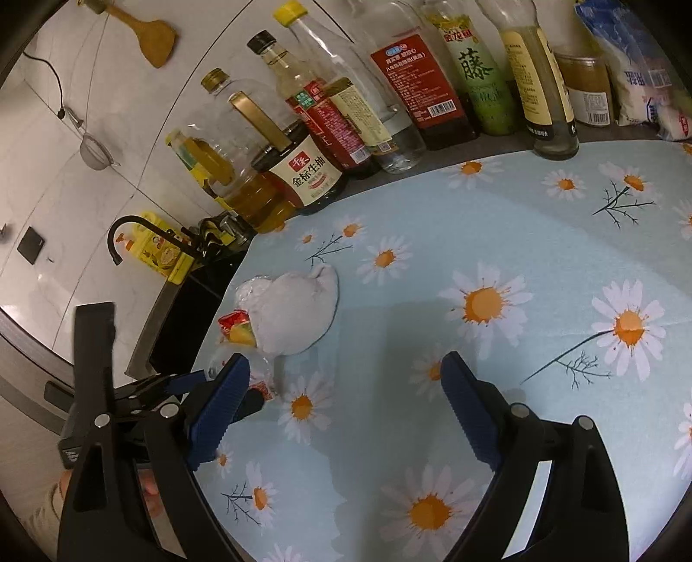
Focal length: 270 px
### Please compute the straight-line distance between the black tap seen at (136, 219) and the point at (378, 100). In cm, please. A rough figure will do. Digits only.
66

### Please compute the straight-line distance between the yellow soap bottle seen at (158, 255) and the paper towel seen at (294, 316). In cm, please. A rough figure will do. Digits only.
68

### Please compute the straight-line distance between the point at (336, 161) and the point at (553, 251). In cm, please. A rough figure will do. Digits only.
30

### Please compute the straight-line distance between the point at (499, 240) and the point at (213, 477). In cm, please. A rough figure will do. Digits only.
36

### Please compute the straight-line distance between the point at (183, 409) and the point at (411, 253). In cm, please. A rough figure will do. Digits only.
20

